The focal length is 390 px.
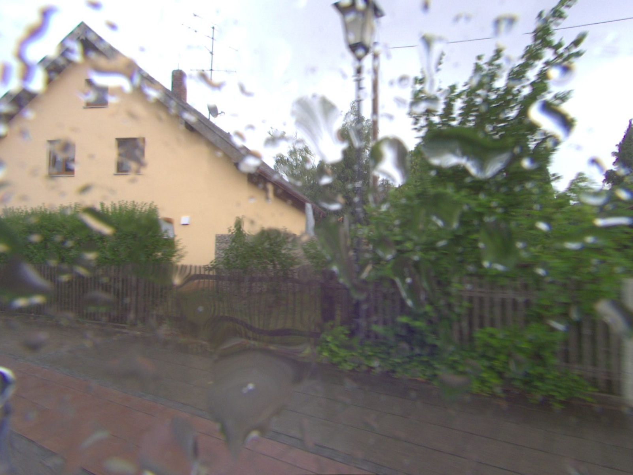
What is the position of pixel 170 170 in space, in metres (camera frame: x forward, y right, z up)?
(13.34, -4.83, 2.14)

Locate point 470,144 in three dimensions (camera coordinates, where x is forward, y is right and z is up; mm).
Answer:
(4262, 1736, 997)

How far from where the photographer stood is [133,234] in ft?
23.6

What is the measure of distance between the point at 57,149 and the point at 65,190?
5.28ft

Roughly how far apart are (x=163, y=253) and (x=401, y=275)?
4.94 m

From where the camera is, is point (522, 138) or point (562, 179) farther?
point (562, 179)

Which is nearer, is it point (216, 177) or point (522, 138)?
point (522, 138)

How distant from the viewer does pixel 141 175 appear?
1357 centimetres

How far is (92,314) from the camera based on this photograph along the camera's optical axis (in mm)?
7848

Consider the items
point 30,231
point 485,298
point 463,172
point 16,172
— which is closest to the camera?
point 485,298

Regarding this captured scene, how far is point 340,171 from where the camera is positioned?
4002 cm

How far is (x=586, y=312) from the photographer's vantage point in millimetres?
3337

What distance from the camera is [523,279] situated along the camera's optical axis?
146 inches

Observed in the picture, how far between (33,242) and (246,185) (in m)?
5.82

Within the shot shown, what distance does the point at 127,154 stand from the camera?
45.4 feet

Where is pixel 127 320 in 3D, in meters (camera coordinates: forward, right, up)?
(6.99, -3.27, -1.39)

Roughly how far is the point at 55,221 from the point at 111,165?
598 cm

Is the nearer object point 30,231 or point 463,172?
point 463,172

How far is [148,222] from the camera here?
7165mm

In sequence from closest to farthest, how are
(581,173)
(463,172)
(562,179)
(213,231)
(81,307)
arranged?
(463,172), (562,179), (581,173), (81,307), (213,231)

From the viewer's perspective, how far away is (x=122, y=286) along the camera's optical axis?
711 centimetres

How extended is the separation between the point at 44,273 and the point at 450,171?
316 inches

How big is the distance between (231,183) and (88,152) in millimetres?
5270
